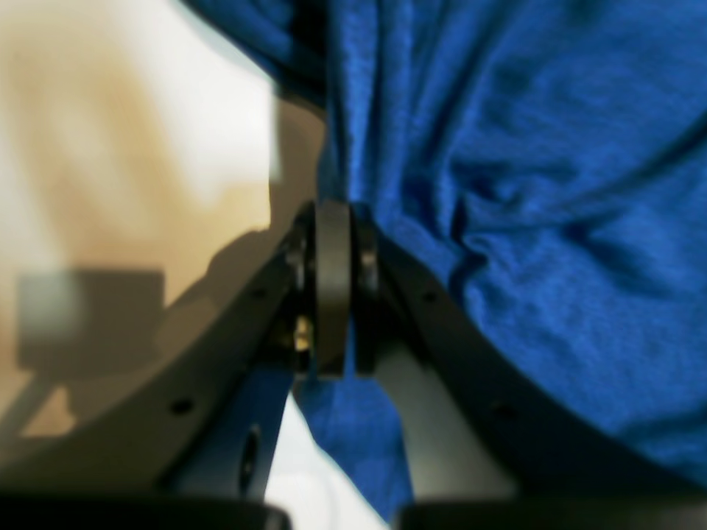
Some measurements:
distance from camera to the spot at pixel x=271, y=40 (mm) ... 129
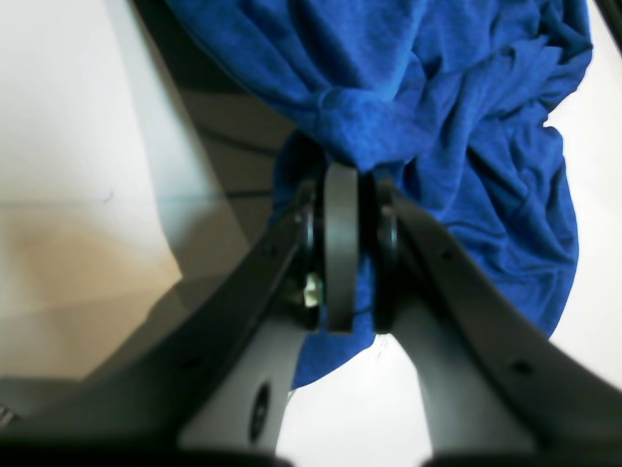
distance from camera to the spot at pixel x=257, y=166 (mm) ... 227
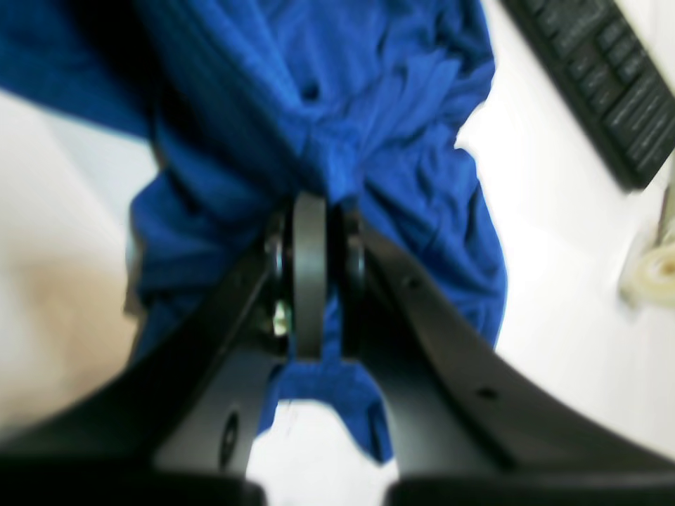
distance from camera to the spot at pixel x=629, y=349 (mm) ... 360
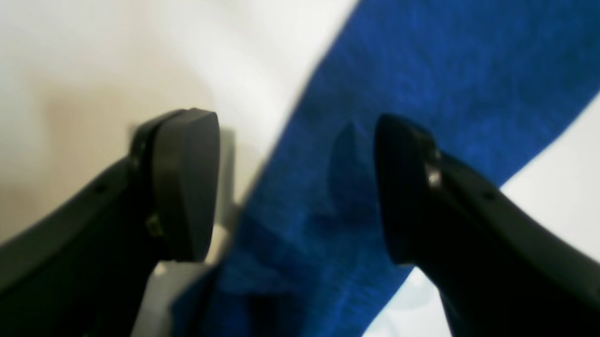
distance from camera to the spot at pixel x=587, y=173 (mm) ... 152
